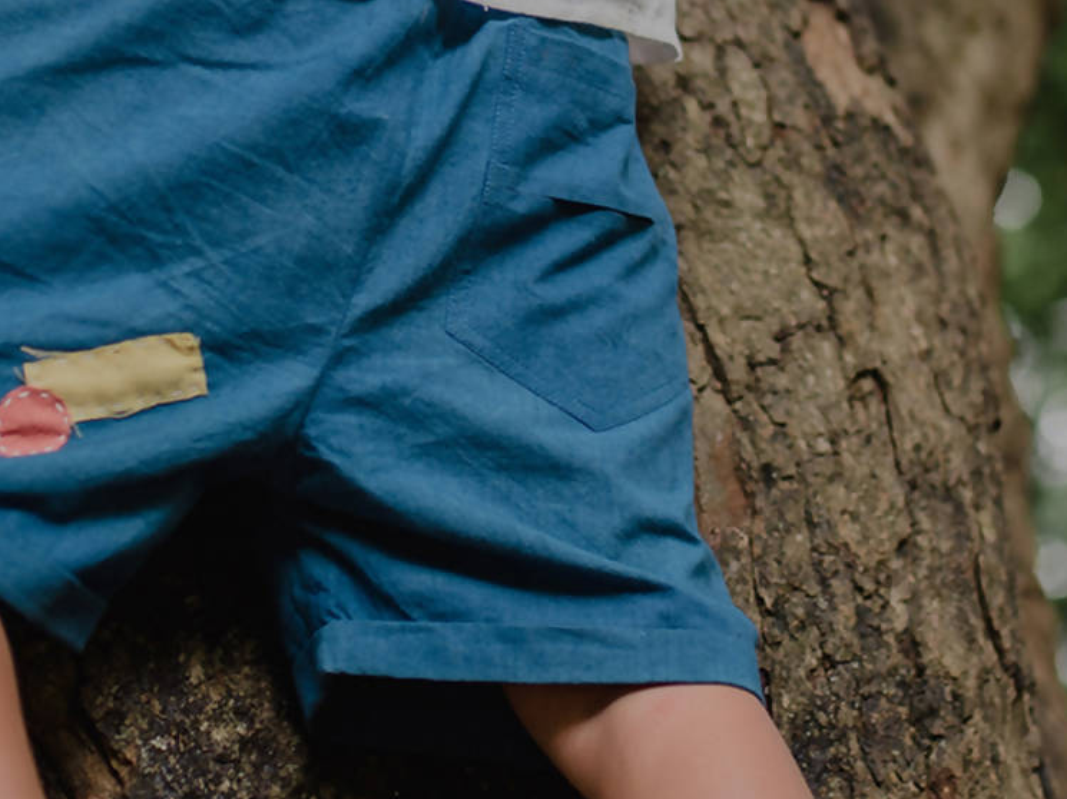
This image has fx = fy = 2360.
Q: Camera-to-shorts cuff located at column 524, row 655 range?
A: It's about 30.6 inches away.
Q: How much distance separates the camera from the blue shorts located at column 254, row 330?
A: Roughly 30.3 inches from the viewpoint.
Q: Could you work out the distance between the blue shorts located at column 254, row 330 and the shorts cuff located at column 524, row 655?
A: Roughly 5.5 inches.
